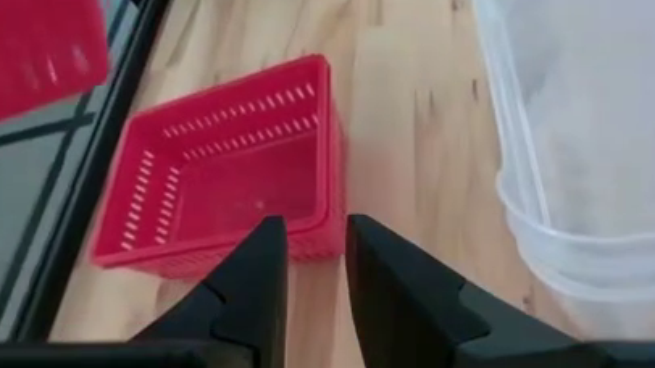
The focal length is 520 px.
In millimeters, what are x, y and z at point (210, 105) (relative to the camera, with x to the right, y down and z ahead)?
(-79, -52, 342)

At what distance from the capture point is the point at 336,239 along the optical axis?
29.4 cm

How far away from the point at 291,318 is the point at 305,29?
242 millimetres

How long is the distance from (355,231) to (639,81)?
25.6 centimetres

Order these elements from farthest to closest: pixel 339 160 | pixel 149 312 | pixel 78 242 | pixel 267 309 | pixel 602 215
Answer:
pixel 78 242, pixel 149 312, pixel 339 160, pixel 602 215, pixel 267 309

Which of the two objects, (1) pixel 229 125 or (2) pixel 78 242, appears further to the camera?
(2) pixel 78 242

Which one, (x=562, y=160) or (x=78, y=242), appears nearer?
(x=562, y=160)

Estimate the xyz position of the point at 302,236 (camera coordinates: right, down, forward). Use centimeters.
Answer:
(-1.3, 2.6, 26.8)

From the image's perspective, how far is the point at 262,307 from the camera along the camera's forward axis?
6.8 centimetres

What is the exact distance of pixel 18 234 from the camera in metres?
1.905

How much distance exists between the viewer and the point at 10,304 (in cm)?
172.0

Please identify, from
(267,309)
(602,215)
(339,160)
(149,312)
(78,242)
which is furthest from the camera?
(78,242)

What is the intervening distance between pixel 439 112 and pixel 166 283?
21.2 centimetres

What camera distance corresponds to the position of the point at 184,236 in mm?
357

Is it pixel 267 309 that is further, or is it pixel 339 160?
pixel 339 160

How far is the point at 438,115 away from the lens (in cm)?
33.3

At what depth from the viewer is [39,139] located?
220.2 centimetres

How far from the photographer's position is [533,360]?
4.6cm

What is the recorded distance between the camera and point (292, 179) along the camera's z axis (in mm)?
347

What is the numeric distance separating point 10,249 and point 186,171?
6.170 feet

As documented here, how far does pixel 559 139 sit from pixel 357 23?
18.3cm

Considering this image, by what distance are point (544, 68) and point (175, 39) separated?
1.139ft

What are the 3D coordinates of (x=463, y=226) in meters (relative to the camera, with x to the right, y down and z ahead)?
(0.071, 0.022, 0.290)
